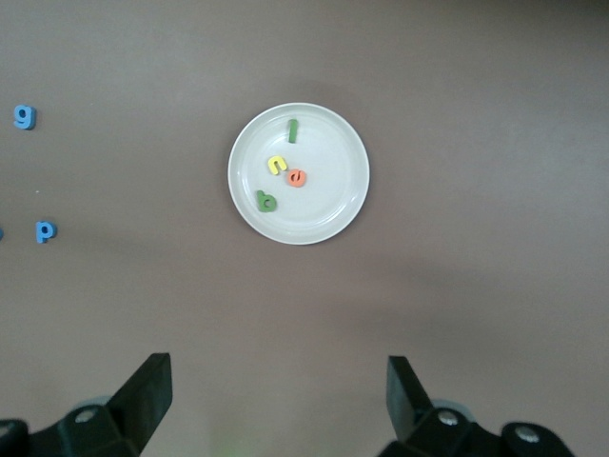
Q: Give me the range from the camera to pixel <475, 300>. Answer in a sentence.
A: The distance between the lens and pixel <475, 300> is 577 mm.
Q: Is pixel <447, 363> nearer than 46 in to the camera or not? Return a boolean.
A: True
